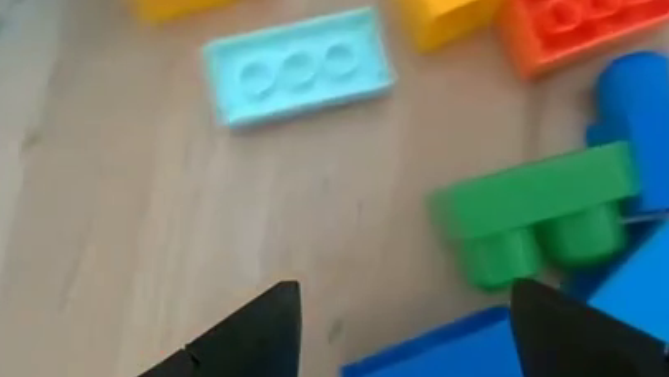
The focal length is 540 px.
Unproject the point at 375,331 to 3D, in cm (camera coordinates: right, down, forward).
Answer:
(1.5, 5.3, 19.6)

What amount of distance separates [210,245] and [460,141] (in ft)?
0.339

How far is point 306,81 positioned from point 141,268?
9.2 centimetres

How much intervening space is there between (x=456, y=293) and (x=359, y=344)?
41 mm

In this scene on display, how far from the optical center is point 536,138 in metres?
0.209

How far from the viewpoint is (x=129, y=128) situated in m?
0.207

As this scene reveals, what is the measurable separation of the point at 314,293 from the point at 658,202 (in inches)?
4.82

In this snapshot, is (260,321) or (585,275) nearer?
(260,321)

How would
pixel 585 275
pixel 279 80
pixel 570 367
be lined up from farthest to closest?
1. pixel 279 80
2. pixel 585 275
3. pixel 570 367

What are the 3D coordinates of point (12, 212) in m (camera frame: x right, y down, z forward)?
(-0.119, 0.009, 0.201)

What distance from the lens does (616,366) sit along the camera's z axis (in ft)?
0.223

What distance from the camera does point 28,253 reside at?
0.650ft

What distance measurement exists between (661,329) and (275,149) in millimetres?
146

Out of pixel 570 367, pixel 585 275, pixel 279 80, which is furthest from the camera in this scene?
pixel 279 80

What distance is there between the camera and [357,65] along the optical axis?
0.202 m

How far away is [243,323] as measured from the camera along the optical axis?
3.30 inches

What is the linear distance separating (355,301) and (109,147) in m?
0.109

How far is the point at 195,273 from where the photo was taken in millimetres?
198

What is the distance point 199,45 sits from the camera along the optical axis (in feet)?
0.699

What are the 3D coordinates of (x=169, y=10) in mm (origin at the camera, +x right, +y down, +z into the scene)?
(-63, -68, 208)

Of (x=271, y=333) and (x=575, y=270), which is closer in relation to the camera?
(x=271, y=333)

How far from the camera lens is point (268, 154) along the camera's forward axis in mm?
206

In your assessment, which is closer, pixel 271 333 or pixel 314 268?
pixel 271 333
